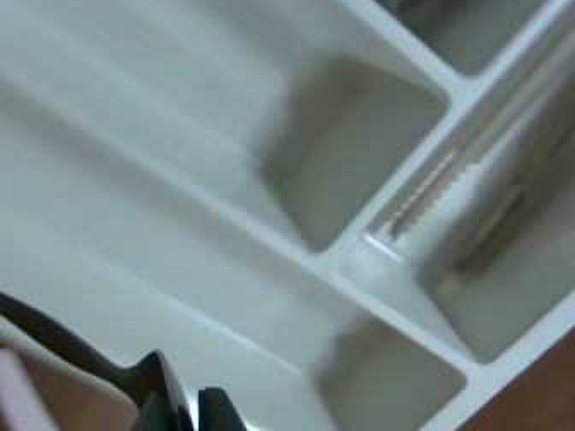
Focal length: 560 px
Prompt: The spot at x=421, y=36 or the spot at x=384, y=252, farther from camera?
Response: spot at x=384, y=252

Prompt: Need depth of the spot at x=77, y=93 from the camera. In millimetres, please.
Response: 218

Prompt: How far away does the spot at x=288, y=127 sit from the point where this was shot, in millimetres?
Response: 246

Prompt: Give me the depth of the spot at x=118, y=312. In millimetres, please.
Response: 260

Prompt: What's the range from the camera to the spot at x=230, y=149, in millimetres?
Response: 244

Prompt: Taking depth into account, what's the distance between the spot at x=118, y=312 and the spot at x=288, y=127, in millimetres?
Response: 118

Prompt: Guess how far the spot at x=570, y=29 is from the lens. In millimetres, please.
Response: 257

